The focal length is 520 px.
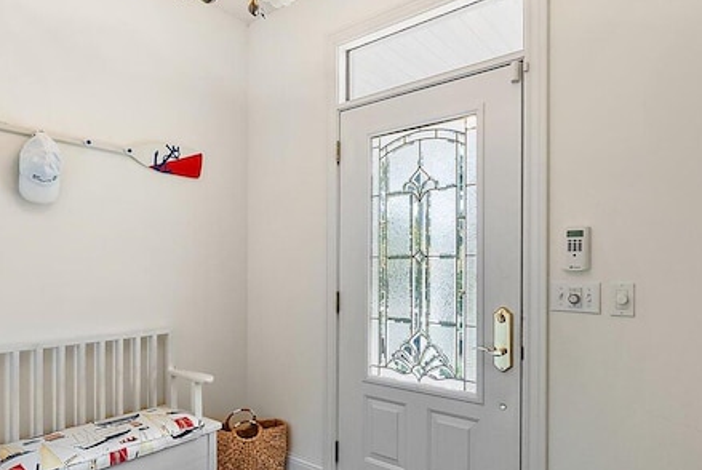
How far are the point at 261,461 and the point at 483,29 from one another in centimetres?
244

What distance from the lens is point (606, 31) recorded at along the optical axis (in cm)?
206

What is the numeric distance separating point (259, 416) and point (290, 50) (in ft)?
7.26

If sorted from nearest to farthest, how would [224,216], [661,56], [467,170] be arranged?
[661,56]
[467,170]
[224,216]

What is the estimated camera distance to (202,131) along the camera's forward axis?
9.87 ft

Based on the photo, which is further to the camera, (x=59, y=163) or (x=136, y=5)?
(x=136, y=5)

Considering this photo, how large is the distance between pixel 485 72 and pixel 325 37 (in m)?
1.00

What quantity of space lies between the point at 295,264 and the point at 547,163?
1.44m

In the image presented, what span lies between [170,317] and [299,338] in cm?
74

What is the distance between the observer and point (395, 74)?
108 inches

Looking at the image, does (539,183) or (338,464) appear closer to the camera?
(539,183)

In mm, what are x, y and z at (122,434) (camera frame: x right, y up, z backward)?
(-997, -867, -2104)

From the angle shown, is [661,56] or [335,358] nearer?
[661,56]

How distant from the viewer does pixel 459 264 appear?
237 cm

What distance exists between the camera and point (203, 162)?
2994mm

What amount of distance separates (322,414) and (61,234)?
5.35 ft

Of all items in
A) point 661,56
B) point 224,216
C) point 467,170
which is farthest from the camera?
point 224,216

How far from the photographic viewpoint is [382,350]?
2.60 m

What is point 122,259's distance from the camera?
255 cm

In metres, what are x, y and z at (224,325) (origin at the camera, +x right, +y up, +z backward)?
(-0.78, -0.55, -3.06)

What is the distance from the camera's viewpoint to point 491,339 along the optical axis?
7.35 ft

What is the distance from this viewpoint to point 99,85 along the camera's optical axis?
2515 millimetres

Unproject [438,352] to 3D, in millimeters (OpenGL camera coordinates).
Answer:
(403, -550, -2414)
